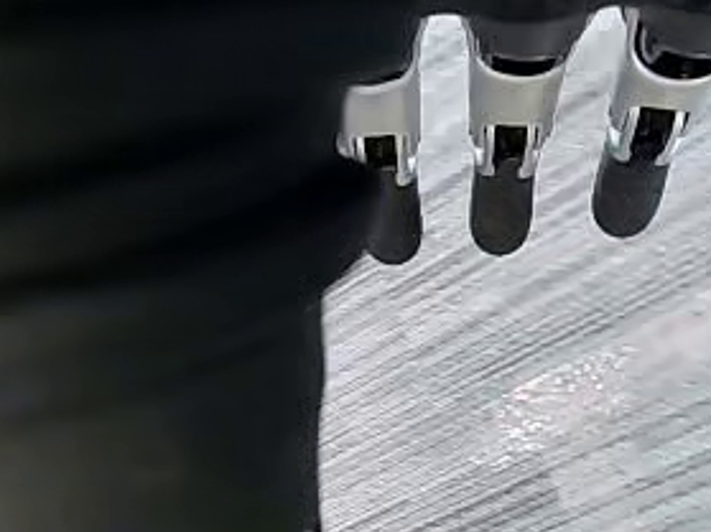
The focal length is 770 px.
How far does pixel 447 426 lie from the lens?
0.627 metres

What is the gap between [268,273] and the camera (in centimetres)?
6.1

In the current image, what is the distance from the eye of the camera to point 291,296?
64 millimetres

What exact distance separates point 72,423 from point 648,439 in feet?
1.817

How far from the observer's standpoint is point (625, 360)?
1.842 ft

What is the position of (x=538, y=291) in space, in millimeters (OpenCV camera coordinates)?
(147, 21, 608)

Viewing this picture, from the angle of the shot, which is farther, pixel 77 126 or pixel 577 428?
pixel 577 428

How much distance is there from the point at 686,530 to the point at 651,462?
0.052m

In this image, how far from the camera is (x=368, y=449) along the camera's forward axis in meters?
0.661

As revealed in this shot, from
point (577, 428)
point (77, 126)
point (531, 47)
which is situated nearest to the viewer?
point (77, 126)

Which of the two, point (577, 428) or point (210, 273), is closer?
point (210, 273)

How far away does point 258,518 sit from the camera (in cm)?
6.4

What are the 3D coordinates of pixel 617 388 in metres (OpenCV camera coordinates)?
(0.197, 0.092, 0.561)

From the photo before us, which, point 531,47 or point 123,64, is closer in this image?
point 123,64

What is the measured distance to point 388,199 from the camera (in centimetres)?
16.5

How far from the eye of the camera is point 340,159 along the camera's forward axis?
0.068 meters

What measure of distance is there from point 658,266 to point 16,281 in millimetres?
567

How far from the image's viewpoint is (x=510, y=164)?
0.175m

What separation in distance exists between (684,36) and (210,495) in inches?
4.07

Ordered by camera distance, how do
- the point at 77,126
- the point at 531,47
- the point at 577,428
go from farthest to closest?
the point at 577,428 → the point at 531,47 → the point at 77,126

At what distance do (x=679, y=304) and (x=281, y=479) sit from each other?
0.541 metres

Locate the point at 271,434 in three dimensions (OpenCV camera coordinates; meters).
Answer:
(-0.007, 0.014, 0.065)

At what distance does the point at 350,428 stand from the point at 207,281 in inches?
24.92
